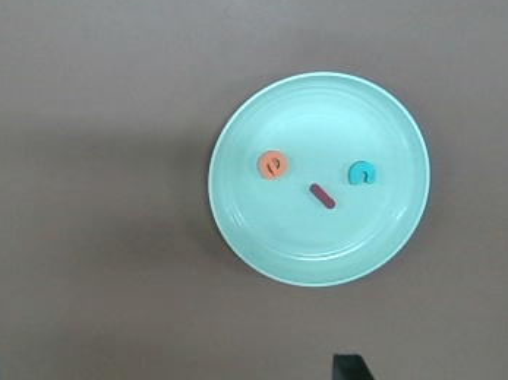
Question: What is the current distance between the fingertips and the green plate at pixel (374, 241) in mm? Digits only.
Answer: 401

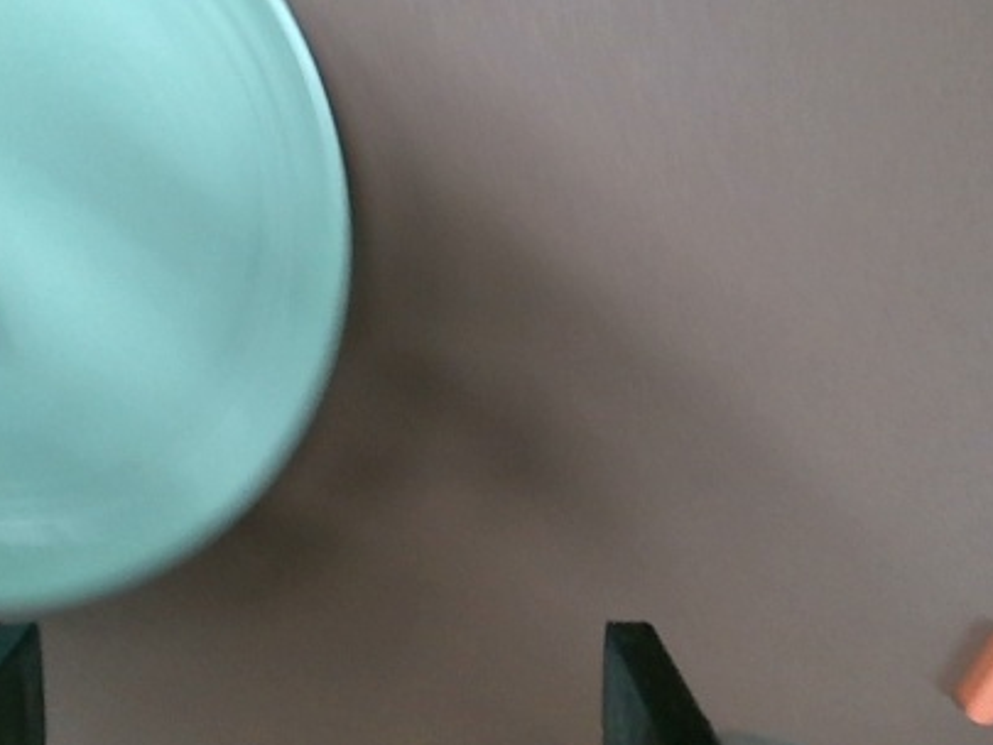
Question: What is the current distance between the fingertips and the green plate at pixel (136, 6) in mm? Digits only.
Answer: 145

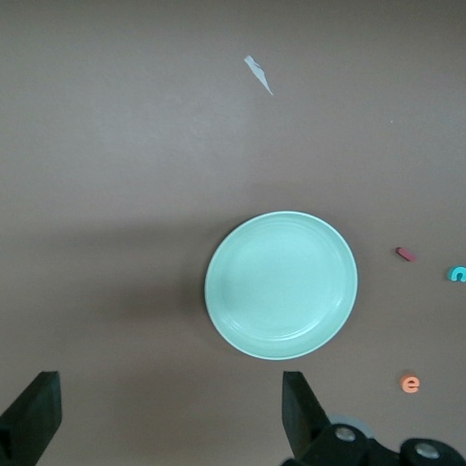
Question: What is the current distance between the fingertips and the green plate at pixel (281, 283) in mm? Digits only.
Answer: 354

